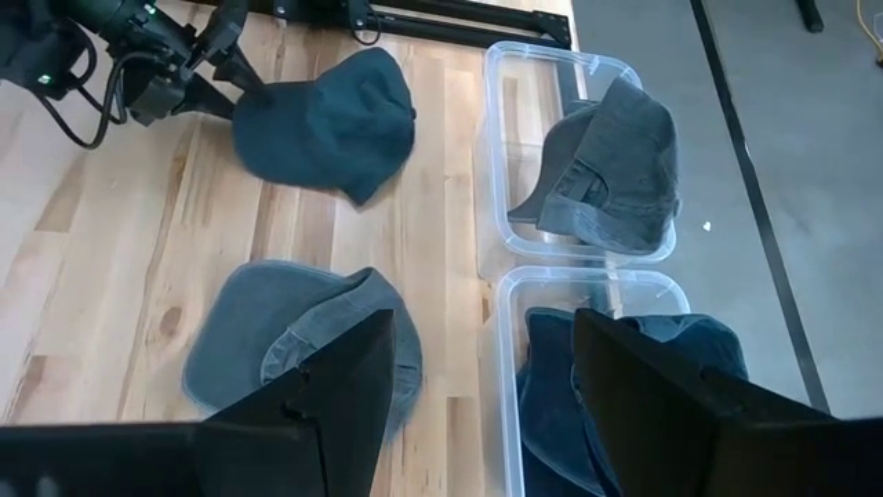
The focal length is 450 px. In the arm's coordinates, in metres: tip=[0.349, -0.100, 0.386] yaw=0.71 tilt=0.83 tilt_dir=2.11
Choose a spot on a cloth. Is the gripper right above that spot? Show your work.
Cloth: pixel (562, 447)
Where the gripper would land: (387, 432)
Error right in the image ~ 0.161 m
Error up in the image ~ -0.016 m
Image right, in the arm's axes = (cos(yaw), sin(yaw)) = (cos(0.71), sin(0.71)) = (0.758, 0.652)
Image up, in the arm's axes = (-sin(yaw), cos(yaw)) = (-0.652, 0.758)
Move = error right * image right + error up * image up = 0.161 * (0.758, 0.652) + (-0.016) * (-0.652, 0.758) = (0.132, 0.093) m
Target = tip + move = (0.349, -0.100) + (0.132, 0.093) = (0.481, -0.007) m
Length of the move = sqrt(0.132**2 + 0.093**2) = 0.161 m
Lined up (within 0.02 m)? 0.161 >= 0.02, so no
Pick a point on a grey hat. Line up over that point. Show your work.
Grey hat: pixel (611, 202)
Where the gripper would land: (387, 432)
Error right in the image ~ 0.223 m
Error up in the image ~ 0.232 m
Image right, in the arm's axes = (cos(yaw), sin(yaw)) = (cos(0.71), sin(0.71)) = (0.758, 0.652)
Image up, in the arm's axes = (-sin(yaw), cos(yaw)) = (-0.652, 0.758)
Move = error right * image right + error up * image up = 0.223 * (0.758, 0.652) + 0.232 * (-0.652, 0.758) = (0.018, 0.321) m
Target = tip + move = (0.349, -0.100) + (0.018, 0.321) = (0.367, 0.221) m
Length of the move = sqrt(0.018**2 + 0.321**2) = 0.322 m
Lined up already (within 0.02 m)? 0.322 >= 0.02, so no
